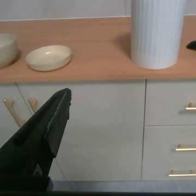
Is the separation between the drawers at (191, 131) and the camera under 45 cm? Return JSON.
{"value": false}
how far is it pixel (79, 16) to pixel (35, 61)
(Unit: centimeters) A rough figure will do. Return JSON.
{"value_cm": 47}
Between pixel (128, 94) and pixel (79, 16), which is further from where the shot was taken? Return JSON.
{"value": "pixel (79, 16)"}
